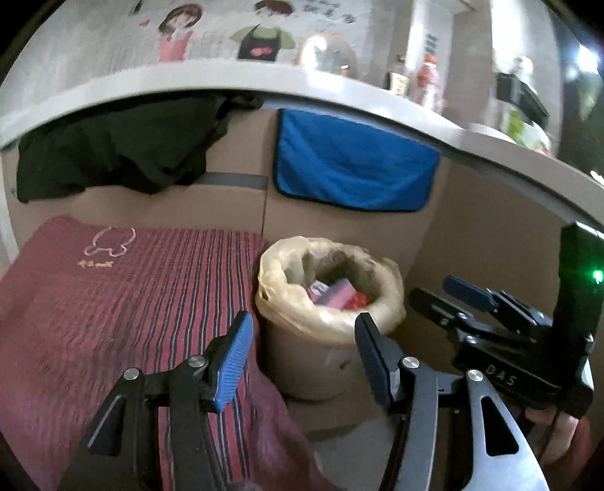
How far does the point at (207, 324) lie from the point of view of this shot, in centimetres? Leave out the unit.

26.1

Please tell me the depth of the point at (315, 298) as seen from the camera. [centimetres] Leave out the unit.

45.3

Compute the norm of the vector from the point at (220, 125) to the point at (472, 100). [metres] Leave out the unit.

0.841

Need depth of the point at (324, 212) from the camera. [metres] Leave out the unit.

0.471

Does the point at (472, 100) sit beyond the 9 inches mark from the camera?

yes

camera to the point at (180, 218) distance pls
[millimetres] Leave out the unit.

426

